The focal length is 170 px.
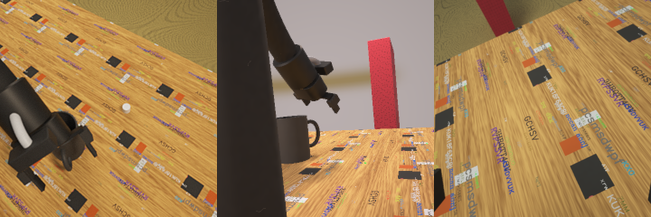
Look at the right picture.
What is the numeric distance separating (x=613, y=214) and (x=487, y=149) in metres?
0.170

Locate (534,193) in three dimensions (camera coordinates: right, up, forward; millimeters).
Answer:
(-9, -96, 189)

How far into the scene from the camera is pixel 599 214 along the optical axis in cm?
16.3

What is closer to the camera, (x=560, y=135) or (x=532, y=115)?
(x=560, y=135)

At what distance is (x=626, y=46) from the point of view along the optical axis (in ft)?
0.881

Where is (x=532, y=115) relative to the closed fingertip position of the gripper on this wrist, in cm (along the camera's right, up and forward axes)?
(-1.7, 2.7, 16.2)

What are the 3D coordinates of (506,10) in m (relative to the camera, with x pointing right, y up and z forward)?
(-0.338, 0.927, 1.584)

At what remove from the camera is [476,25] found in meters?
2.258

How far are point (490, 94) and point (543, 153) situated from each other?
0.478ft

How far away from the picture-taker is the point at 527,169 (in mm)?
205

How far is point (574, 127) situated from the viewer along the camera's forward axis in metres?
0.218

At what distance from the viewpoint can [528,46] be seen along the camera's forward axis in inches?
13.09

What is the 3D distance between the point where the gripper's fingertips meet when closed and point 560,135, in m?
0.137

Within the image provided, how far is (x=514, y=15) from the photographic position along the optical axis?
215.5cm

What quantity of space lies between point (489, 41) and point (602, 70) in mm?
261

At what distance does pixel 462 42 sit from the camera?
2.107 metres

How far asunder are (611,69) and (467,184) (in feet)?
0.848

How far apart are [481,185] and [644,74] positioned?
0.872 feet

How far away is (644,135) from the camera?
0.625 ft

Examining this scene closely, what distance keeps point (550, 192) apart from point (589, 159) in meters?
0.058

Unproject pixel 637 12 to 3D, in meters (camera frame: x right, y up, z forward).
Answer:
(0.178, 0.179, 0.305)
